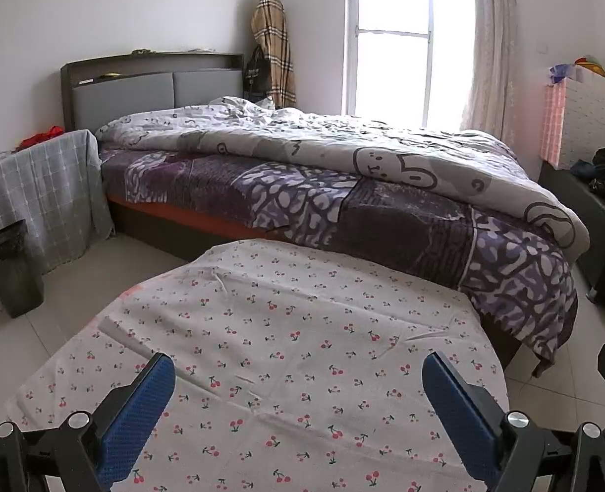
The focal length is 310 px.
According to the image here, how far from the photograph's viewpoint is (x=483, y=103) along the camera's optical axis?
186.2 centimetres

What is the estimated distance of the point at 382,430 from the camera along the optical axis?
0.906ft

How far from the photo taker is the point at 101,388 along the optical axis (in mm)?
298

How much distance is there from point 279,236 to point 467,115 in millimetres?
2111

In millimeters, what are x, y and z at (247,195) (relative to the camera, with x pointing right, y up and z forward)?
(-130, 122, 723)

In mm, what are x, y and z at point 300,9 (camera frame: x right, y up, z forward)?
(-13, 2219, 2219)

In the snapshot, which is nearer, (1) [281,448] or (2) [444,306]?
(1) [281,448]

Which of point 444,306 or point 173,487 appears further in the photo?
point 444,306

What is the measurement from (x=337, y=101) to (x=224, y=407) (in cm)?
270.9

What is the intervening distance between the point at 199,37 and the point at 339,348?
93.53 inches

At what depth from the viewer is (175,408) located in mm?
290

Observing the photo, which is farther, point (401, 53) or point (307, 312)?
point (401, 53)

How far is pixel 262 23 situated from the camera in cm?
208.6

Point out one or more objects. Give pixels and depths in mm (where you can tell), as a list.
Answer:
- purple quilt (375, 196): 632 mm
- covered side table (38, 191)
- cherry-print tablecloth (301, 384): 331 mm
- dark waste bin (11, 270)

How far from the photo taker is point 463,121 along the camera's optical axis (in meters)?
2.03

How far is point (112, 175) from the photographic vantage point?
3.472 ft

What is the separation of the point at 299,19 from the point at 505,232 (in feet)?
9.09

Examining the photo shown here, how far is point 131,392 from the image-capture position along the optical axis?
0.08 meters
